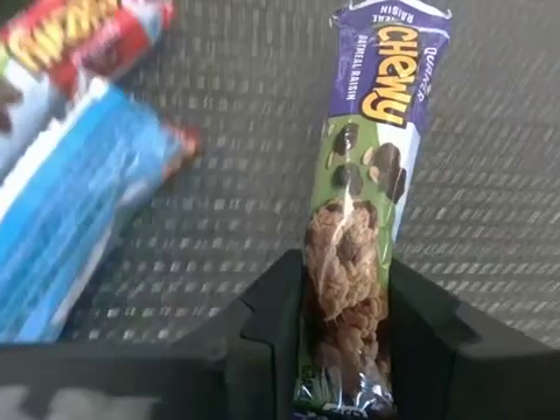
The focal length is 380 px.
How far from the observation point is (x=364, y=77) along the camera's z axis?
0.094 metres

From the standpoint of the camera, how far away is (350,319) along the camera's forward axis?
0.083m

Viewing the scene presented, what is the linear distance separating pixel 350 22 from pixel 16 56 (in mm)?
88

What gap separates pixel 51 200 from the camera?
9.7cm

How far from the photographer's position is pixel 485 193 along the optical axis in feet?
0.465

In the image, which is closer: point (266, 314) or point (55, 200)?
point (266, 314)

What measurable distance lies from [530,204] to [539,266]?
0.081 ft

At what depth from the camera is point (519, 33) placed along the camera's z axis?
6.17 inches

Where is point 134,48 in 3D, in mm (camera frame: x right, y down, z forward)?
(-45, -50, 119)

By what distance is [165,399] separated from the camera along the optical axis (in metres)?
0.034

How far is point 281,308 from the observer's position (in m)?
0.071

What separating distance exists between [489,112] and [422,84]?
0.074 m

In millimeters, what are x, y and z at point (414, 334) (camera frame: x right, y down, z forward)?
(26, 24, 71)

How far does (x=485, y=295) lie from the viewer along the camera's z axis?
0.135m

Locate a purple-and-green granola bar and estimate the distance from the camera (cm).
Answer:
[362,188], 8.8 cm

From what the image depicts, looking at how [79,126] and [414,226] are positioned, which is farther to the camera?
[414,226]

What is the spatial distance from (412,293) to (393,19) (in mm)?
72

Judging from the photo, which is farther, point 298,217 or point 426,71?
point 298,217
